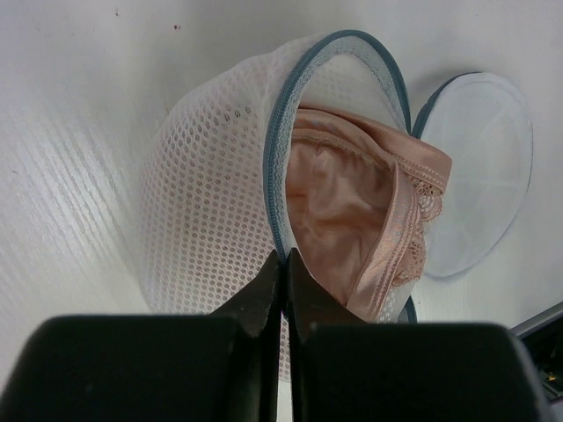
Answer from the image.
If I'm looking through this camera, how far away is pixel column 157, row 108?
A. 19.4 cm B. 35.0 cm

A.

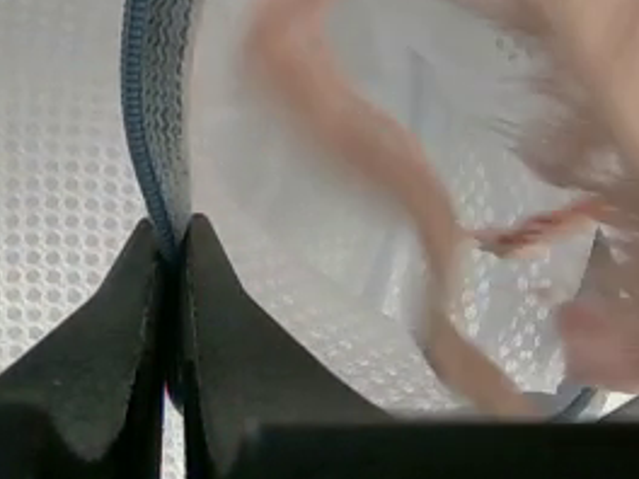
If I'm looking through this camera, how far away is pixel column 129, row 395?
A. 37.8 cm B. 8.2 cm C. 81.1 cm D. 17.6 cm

B.

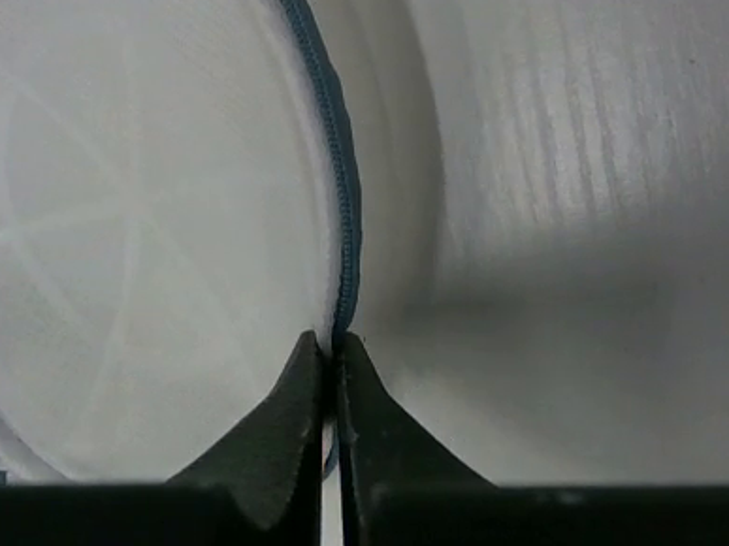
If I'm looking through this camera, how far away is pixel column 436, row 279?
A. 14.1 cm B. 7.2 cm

A.

